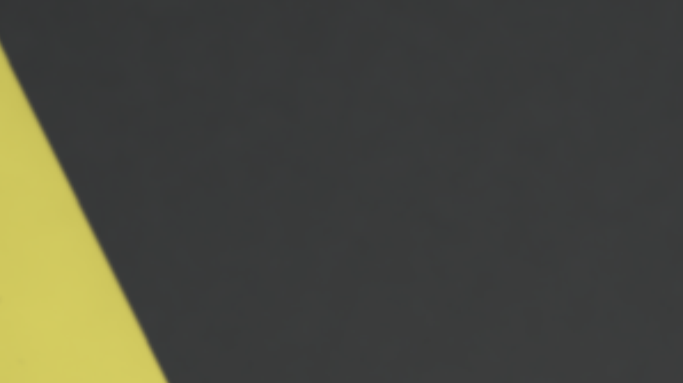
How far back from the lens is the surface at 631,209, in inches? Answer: About 8.5 inches.
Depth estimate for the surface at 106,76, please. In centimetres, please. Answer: About 21.1 centimetres.
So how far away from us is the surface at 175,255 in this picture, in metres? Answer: About 0.237 metres.
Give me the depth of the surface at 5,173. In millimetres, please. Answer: About 231 millimetres.
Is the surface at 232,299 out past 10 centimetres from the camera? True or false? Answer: True.
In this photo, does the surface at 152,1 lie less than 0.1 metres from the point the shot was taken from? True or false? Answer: False.
